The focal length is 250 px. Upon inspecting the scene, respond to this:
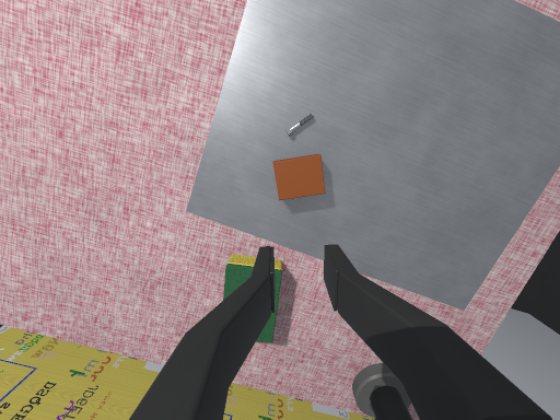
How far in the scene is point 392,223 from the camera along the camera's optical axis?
329mm

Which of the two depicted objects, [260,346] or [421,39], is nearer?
[421,39]

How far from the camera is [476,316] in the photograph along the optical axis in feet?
1.195

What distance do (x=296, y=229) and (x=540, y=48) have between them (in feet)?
1.124

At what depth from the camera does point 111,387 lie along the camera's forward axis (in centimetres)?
48.7

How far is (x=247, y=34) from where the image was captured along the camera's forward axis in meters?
0.276

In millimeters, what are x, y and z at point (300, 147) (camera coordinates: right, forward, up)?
(25, 306, 78)

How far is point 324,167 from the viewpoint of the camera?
12.27 inches

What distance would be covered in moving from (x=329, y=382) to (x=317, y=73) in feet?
1.475

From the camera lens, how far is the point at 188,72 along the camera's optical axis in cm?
28.6

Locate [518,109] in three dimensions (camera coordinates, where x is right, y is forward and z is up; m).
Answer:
(0.282, 0.292, 0.118)

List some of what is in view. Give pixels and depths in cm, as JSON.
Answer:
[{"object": "block", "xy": [299, 176], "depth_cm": 28.7}, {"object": "bolt", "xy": [298, 125], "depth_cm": 29.2}]

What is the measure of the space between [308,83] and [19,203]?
0.407 meters

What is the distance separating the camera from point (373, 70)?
0.930 feet

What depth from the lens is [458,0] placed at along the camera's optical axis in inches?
10.45

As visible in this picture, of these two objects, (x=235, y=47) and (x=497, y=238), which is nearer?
(x=235, y=47)

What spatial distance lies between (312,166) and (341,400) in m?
0.390

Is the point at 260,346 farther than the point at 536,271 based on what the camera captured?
No
